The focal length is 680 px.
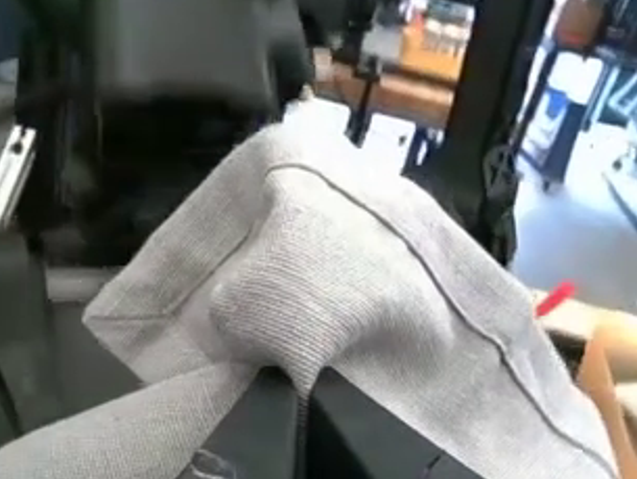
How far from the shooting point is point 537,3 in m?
0.48

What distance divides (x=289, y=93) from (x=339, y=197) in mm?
66

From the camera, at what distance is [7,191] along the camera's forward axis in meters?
0.53

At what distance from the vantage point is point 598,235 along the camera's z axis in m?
3.56

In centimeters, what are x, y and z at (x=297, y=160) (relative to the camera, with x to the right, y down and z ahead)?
(-0.4, -1.5, 13.2)

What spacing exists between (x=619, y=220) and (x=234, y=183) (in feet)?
13.32

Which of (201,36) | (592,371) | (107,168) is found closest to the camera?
(201,36)

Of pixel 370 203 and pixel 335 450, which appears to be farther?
pixel 370 203

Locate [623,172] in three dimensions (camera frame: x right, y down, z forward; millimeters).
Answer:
(2006, -433, 4773)

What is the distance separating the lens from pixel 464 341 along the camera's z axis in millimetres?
139

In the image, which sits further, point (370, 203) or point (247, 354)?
point (370, 203)

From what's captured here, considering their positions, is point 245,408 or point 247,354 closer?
point 245,408

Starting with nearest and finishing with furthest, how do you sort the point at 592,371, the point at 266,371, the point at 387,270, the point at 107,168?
the point at 266,371
the point at 387,270
the point at 107,168
the point at 592,371

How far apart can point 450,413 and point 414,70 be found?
156.2 cm

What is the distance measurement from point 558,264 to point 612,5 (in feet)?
4.63

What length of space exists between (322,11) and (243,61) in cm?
11.1

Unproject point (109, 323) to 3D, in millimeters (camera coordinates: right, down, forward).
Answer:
(-44, 17, 137)

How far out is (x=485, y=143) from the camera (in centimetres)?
52.2

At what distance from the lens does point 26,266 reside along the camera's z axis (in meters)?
0.17

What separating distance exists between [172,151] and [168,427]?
10.9 centimetres

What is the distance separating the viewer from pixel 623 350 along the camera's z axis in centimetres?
56.6

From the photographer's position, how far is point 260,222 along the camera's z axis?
12.5cm

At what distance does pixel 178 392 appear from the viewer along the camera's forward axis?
0.10 metres
